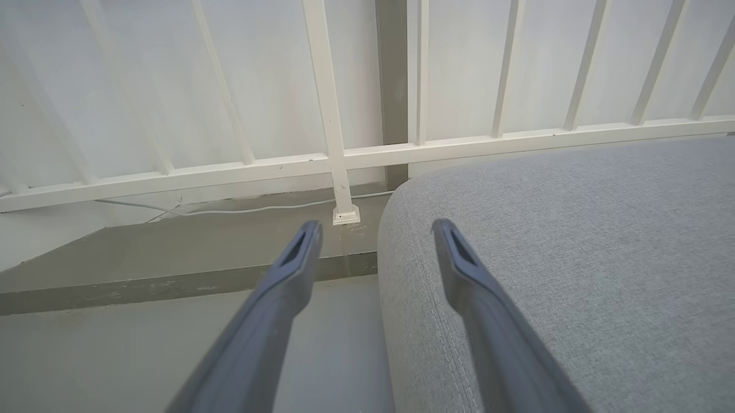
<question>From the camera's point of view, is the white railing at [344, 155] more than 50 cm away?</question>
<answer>Yes</answer>
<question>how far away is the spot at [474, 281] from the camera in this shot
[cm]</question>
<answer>8.0 cm</answer>
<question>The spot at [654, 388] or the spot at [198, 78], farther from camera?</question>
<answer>The spot at [198, 78]</answer>
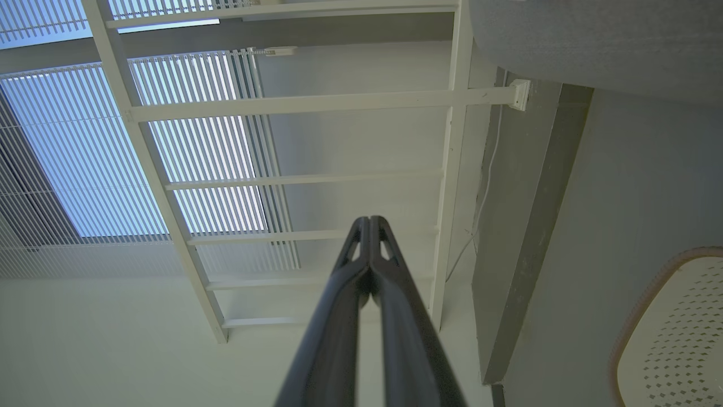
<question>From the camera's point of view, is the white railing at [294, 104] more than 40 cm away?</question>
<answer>Yes</answer>
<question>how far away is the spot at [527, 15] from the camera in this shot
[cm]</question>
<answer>24.9 cm</answer>
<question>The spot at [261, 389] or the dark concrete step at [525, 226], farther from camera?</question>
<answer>The spot at [261, 389]</answer>
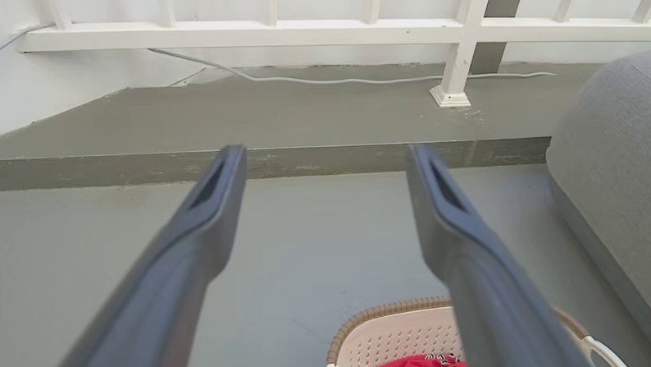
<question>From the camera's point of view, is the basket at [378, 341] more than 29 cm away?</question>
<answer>Yes</answer>
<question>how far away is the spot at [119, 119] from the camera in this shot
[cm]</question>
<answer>79.2 cm</answer>
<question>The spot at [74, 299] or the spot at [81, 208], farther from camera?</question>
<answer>The spot at [81, 208]</answer>
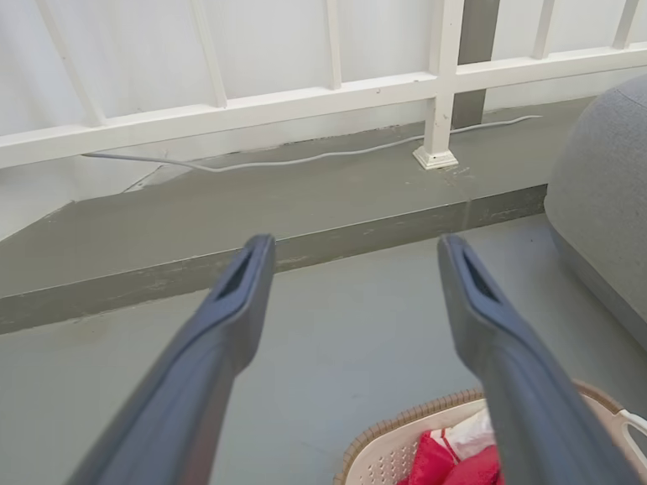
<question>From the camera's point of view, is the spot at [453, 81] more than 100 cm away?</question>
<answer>No</answer>
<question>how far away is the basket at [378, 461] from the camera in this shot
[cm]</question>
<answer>39.4 cm</answer>
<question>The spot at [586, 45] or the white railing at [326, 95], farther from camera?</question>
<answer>The spot at [586, 45]</answer>
